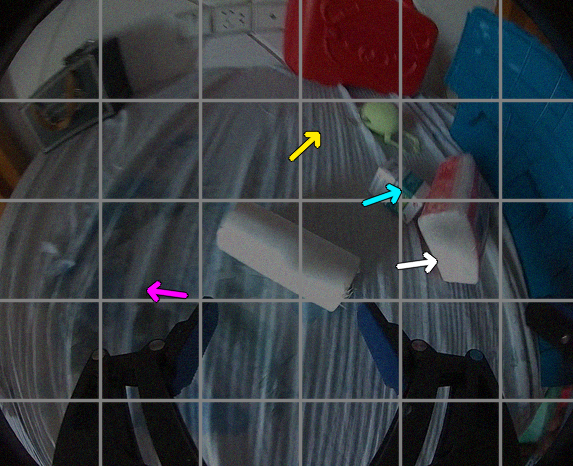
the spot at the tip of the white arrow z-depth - 19.5 centimetres
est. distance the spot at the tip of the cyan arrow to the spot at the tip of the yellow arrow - 13.9 centimetres
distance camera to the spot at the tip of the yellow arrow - 27.0 centimetres
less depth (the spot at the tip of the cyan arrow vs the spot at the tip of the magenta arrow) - The spot at the tip of the magenta arrow
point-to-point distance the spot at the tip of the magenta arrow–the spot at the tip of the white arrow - 28.2 centimetres
